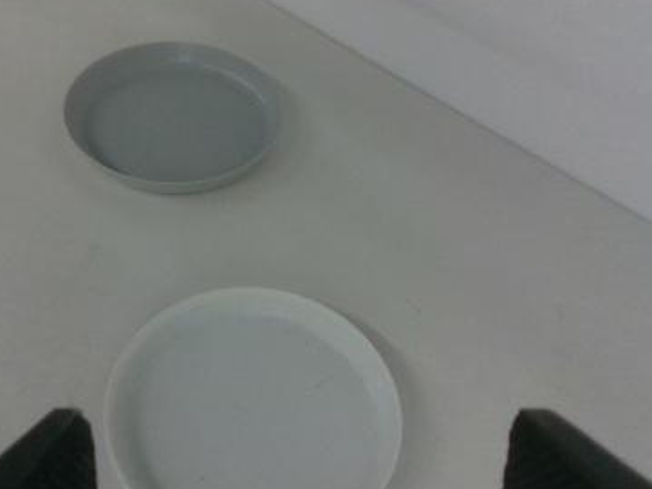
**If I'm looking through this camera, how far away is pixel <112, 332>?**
56.2 centimeters

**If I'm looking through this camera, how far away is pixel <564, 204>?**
68.9 centimeters

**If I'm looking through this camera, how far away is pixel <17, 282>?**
58.0 centimeters

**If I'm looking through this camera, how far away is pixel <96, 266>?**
59.7 centimeters

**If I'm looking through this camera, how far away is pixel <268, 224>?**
63.8 centimeters

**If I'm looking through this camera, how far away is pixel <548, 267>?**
64.5 centimeters

